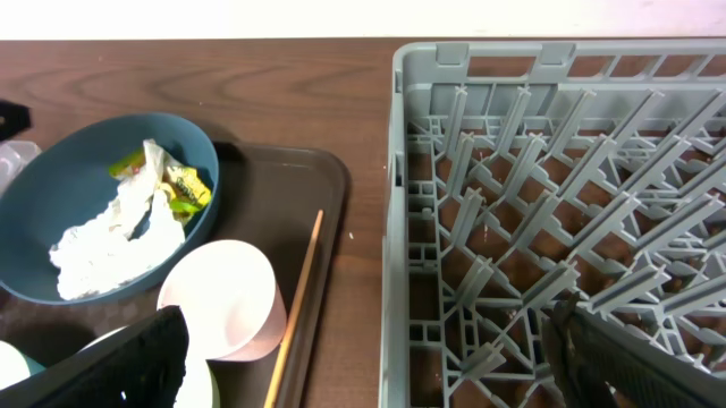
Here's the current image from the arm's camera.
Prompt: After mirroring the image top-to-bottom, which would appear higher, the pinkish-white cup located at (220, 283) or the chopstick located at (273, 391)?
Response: The chopstick

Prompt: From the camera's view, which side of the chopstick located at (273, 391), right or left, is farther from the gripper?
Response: Left

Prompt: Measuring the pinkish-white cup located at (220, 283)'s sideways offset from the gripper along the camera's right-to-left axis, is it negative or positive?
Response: Positive

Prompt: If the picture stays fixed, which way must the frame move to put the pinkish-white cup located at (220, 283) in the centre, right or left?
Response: Left

